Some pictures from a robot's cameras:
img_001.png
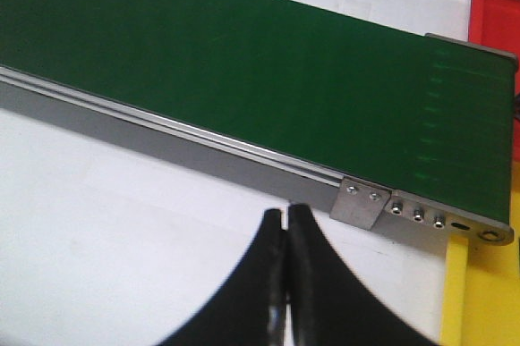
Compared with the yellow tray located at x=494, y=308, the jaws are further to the left in the image.
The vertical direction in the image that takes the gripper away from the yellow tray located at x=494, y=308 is up.
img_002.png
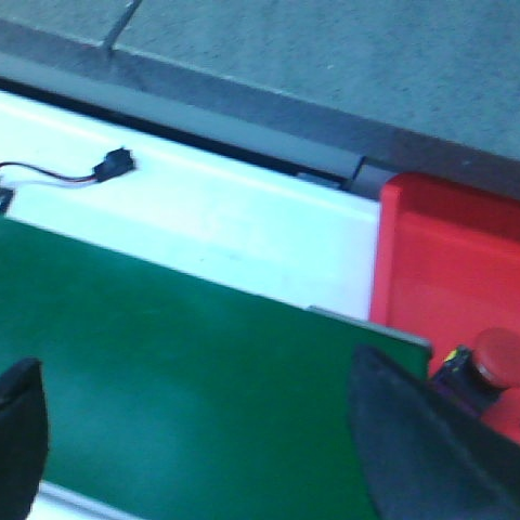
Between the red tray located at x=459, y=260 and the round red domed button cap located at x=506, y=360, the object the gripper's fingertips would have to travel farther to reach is the red tray.
